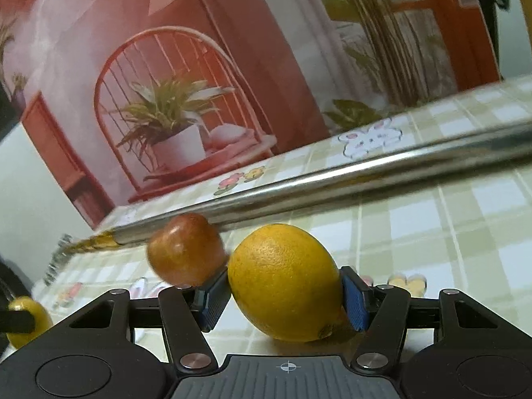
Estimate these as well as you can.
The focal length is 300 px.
lens-to-white container at (x=183, y=149) distance: 66.9 cm
the big yellow fruit at (x=283, y=277) est. width: 5.7 cm
the big yellow fruit at (x=283, y=277) depth: 11.7 cm
real distance the big yellow fruit at (x=283, y=277) to the white container at (x=183, y=149): 62.1 cm
